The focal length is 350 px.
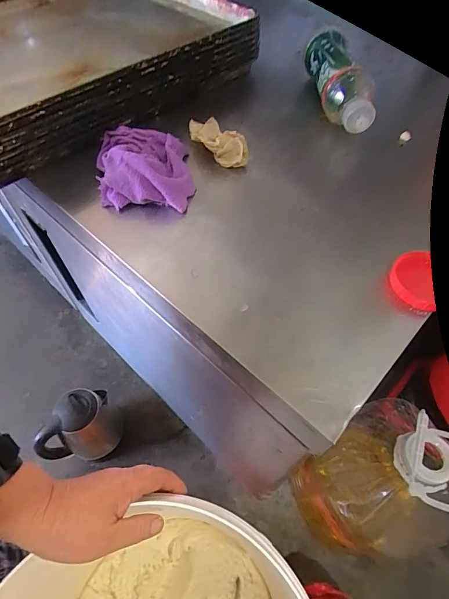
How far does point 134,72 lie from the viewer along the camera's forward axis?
0.481 m

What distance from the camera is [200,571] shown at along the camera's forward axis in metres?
0.456

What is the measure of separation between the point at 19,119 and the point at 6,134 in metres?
0.023

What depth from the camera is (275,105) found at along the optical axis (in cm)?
57.0

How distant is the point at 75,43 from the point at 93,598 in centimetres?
86.2

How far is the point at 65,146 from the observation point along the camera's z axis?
19.19 inches

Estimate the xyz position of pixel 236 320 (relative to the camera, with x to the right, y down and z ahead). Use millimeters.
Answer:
(33, 57, 942)

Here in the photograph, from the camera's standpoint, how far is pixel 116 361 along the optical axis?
3.826ft

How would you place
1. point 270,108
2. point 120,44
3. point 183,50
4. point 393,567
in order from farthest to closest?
1. point 393,567
2. point 120,44
3. point 270,108
4. point 183,50

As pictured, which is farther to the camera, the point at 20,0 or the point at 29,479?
the point at 20,0

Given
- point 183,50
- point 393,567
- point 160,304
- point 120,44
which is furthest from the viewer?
point 393,567

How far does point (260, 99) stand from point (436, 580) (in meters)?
1.152

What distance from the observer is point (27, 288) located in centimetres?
139.5

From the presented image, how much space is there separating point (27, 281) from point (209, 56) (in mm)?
1186

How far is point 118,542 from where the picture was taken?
294mm

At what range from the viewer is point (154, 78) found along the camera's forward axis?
510 mm

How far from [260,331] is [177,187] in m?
0.596

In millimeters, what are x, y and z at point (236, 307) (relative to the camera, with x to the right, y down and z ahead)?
(31, 22, 921)

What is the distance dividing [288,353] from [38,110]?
775mm

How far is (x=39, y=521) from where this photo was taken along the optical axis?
268mm

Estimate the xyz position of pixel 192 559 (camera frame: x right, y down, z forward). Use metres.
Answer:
(-0.043, 0.344, 0.465)

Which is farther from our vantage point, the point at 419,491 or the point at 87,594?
the point at 419,491

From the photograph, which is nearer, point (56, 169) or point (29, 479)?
point (29, 479)
